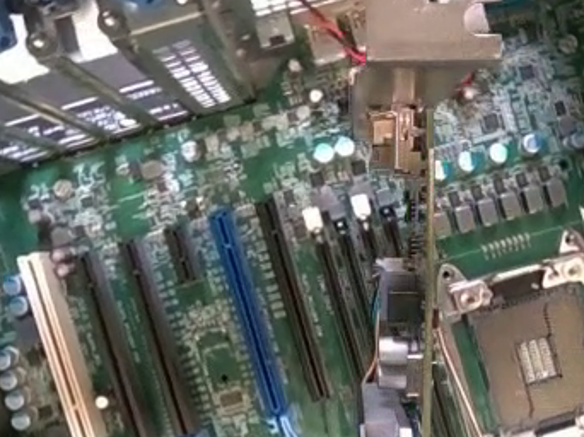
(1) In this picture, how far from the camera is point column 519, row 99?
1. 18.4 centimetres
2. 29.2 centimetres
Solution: 2
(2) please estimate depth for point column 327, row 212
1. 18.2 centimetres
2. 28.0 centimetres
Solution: 2
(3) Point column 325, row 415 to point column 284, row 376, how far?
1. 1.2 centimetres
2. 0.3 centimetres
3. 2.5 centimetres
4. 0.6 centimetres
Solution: 3
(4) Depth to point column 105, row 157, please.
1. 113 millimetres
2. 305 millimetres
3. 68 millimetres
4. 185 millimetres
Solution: 2
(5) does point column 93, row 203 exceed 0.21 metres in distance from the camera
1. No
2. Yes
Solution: 2
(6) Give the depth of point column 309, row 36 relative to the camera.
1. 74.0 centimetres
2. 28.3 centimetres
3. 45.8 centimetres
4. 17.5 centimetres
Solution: 2
